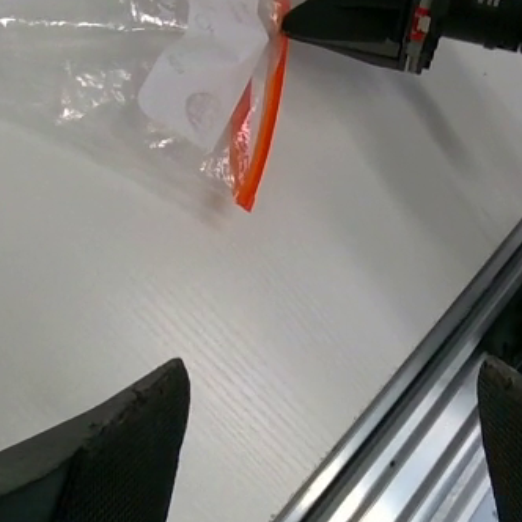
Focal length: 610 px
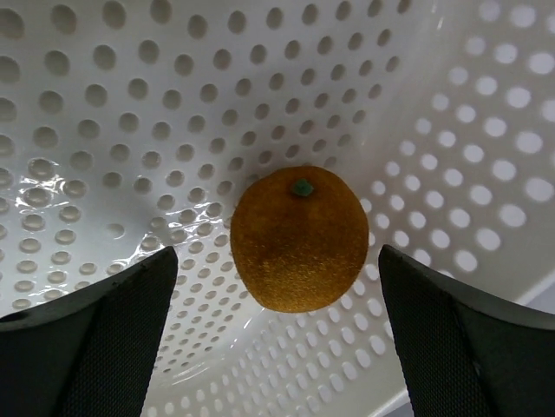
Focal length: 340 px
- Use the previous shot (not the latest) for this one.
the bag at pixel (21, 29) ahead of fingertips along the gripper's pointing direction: 10 inches
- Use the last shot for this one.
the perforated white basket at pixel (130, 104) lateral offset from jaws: left: 2 inches
